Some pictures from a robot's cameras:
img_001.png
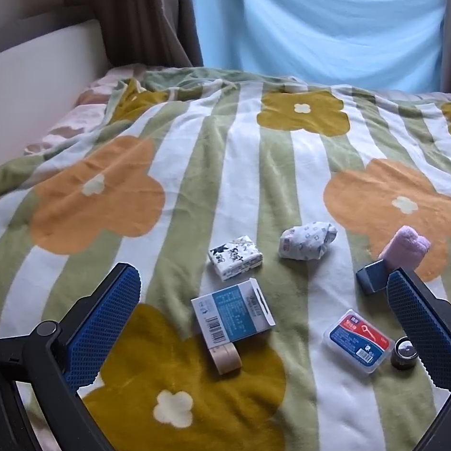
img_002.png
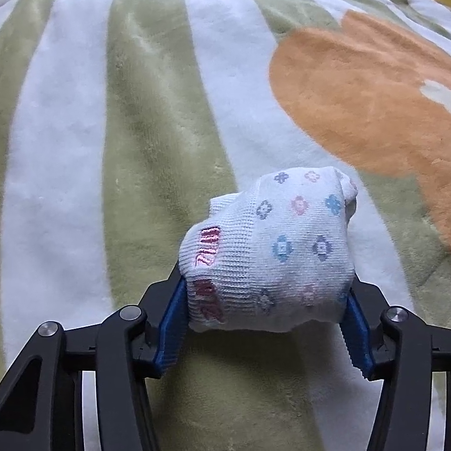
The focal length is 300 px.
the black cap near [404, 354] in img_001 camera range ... 0.276 meters
